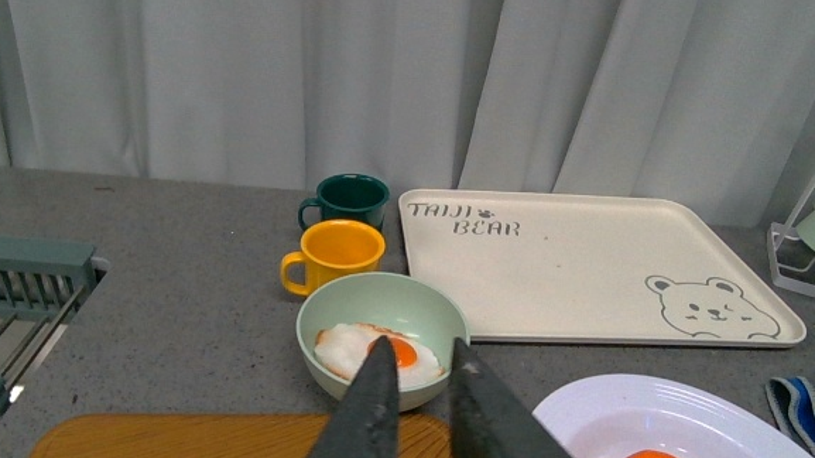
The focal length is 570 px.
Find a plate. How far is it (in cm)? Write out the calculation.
Position in the image: (540, 267)
Edges: (408, 264), (753, 271)
Size in pixels = √((753 − 408)² + (271 − 264)²) = 345 px
True size ≈ 38.3 cm
Distance = focal length × true size ÷ size in pixels = 570 × 38.3 ÷ 345 = 63.3 cm
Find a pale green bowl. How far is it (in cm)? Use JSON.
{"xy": [399, 303], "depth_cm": 49.2}
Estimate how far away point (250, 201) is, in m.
0.706
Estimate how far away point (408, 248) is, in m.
0.627
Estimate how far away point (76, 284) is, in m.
0.593
